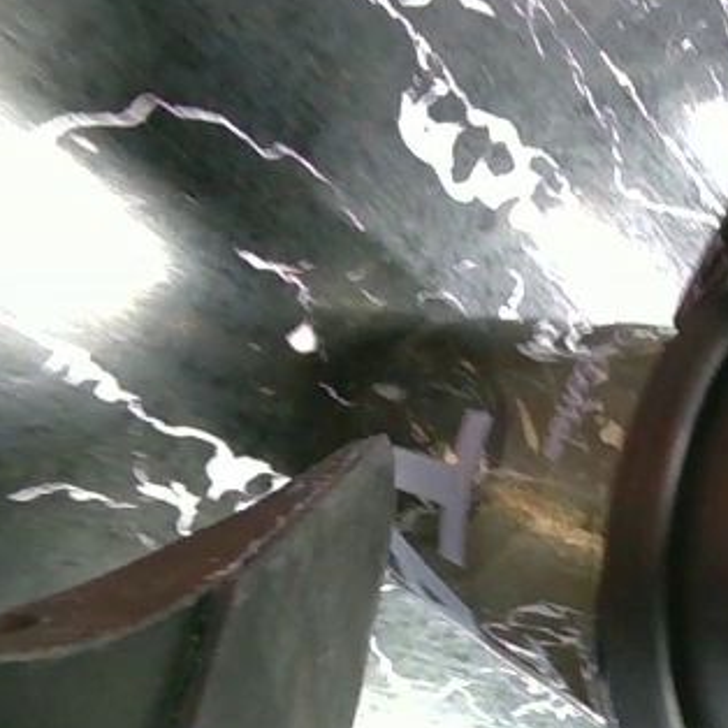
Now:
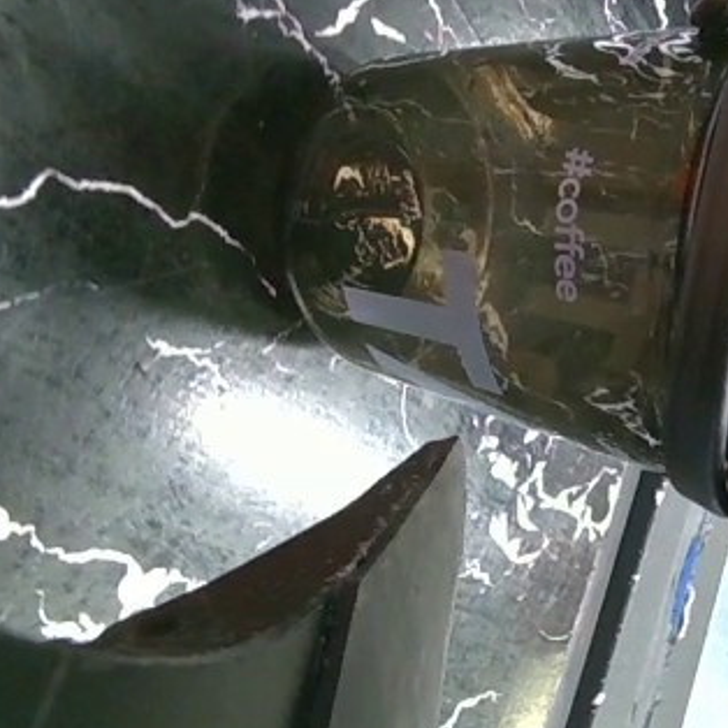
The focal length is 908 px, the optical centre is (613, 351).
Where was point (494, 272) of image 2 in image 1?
moved
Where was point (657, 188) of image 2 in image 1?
moved
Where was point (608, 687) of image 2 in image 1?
out of view
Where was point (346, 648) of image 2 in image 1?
on the gripper
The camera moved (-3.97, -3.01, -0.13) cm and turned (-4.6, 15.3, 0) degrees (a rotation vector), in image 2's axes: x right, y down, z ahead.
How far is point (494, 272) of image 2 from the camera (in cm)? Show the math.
In image 1: it moved, so can't triangulate
Depth: about 14.1 cm
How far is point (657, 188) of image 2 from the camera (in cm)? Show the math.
In image 1: it moved, so can't triangulate
Depth: about 12.5 cm
